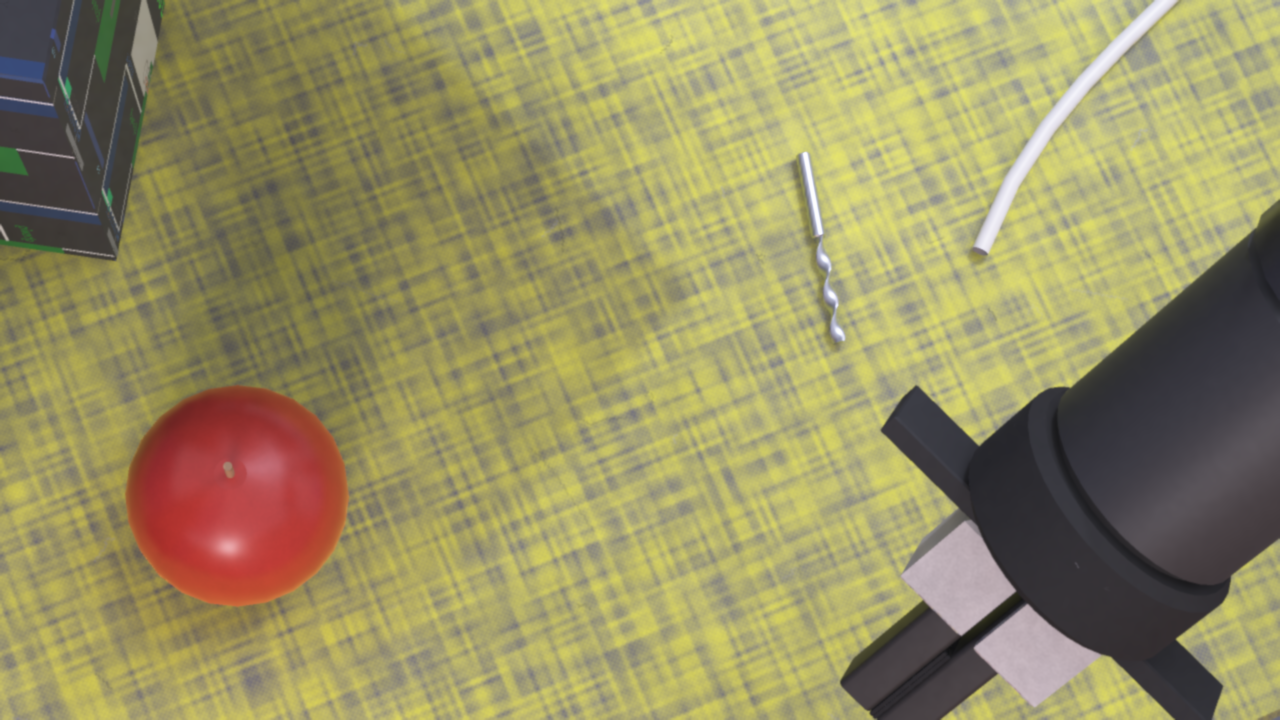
depth at point [1275, 548] ... 84.5 cm
depth of point [1016, 150] ... 87.3 cm
far object point [1062, 640] vs point [750, 632] ... Point [750, 632]
far object point [1135, 39] vs point [1196, 394] ... Point [1135, 39]
